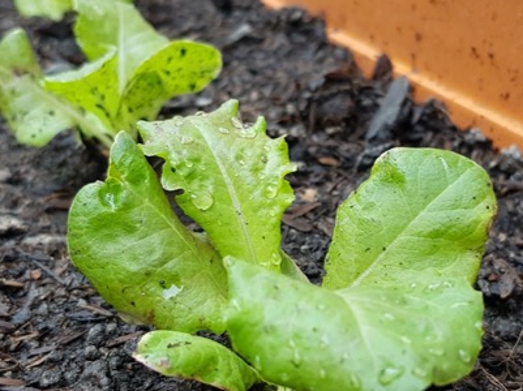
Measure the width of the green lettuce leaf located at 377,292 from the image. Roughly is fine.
4 centimeters
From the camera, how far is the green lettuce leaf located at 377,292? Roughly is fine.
Approximately 26 centimeters.
